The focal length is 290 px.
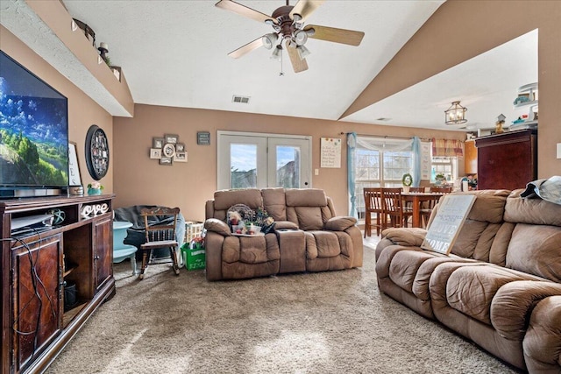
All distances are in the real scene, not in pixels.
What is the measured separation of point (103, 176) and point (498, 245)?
467 centimetres

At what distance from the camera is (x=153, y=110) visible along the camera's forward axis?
4867 mm

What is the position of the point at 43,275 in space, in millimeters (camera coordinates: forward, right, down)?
(1544, -1264, 472)

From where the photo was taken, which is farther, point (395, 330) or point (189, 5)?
point (189, 5)

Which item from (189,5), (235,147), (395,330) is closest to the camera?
(395,330)

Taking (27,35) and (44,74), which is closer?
(27,35)

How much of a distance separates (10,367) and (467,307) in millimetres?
2302

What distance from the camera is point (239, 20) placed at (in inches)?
132

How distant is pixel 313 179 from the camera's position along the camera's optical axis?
5.77m

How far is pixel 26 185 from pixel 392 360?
237cm

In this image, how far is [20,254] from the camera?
1344 millimetres

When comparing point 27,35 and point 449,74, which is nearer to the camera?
point 27,35

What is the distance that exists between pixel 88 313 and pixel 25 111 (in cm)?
139

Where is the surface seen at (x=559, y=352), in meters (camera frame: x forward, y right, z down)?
(1.28, 1.23, 0.73)

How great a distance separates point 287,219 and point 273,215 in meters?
0.19

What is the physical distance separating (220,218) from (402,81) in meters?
3.17

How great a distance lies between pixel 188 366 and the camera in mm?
1601

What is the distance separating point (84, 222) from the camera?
2.04 m

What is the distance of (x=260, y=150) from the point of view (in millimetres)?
5430

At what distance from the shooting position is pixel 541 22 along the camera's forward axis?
8.29ft

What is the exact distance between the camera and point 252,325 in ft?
6.78

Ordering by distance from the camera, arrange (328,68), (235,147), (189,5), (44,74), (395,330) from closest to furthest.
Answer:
(395,330)
(44,74)
(189,5)
(328,68)
(235,147)

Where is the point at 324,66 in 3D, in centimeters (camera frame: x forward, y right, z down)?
(427, 65, -178)
